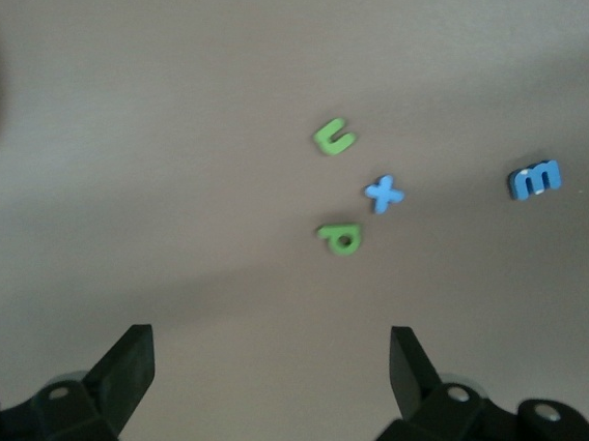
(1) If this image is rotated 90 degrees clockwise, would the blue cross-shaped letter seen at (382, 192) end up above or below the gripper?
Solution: below
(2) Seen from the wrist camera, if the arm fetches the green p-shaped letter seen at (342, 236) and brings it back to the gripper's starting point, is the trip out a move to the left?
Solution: no
